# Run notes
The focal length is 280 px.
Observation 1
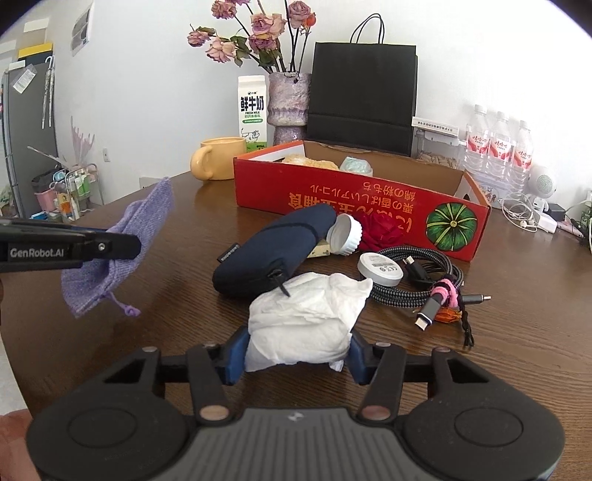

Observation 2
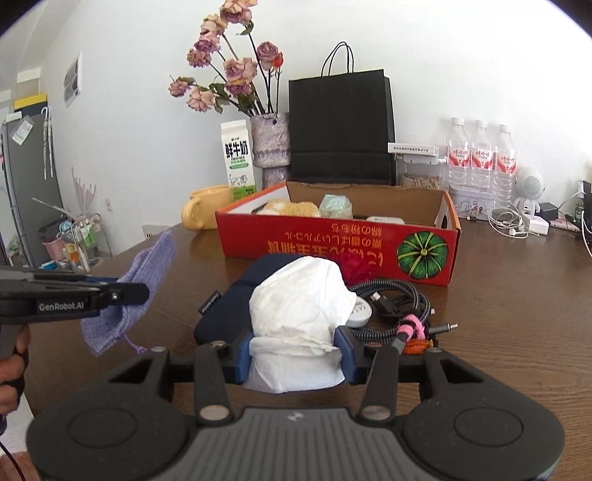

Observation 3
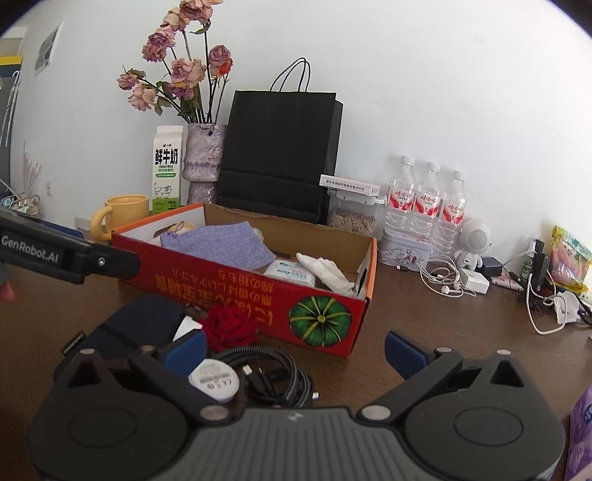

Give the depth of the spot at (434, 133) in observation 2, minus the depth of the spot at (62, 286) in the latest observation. 291 mm
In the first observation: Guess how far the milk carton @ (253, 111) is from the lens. 610 mm
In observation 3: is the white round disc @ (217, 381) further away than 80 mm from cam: Yes
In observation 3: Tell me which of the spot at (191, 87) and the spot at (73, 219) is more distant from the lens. The spot at (73, 219)
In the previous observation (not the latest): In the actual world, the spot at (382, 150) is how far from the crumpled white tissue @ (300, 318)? 546 mm
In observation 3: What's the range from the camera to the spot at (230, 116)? 562 mm
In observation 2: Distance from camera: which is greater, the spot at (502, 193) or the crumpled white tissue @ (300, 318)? The spot at (502, 193)
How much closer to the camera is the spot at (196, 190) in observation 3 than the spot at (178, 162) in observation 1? 375 mm
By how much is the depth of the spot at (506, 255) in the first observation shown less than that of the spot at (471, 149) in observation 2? 214 mm
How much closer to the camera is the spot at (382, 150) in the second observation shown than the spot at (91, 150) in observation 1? 776 mm
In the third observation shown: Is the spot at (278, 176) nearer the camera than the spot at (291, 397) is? No
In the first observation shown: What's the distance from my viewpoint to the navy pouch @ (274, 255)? 190 mm
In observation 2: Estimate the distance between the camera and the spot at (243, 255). 402 mm
